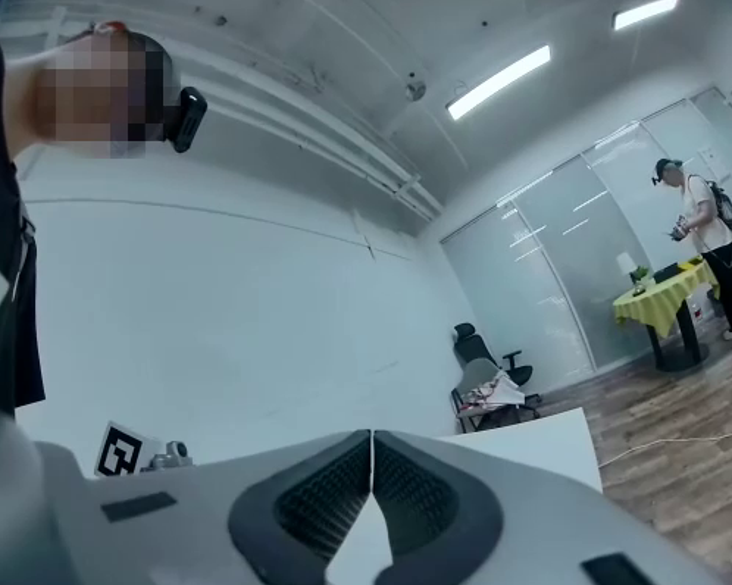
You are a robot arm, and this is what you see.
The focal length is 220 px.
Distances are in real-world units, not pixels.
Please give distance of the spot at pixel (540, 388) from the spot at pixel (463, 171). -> 2.85 m
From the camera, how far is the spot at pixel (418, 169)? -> 2.81 m
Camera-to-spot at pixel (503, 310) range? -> 2.31 m
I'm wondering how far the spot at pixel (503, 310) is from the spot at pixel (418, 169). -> 2.14 m
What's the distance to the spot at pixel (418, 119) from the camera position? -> 2.21 m
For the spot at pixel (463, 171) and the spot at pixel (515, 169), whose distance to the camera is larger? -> the spot at pixel (463, 171)
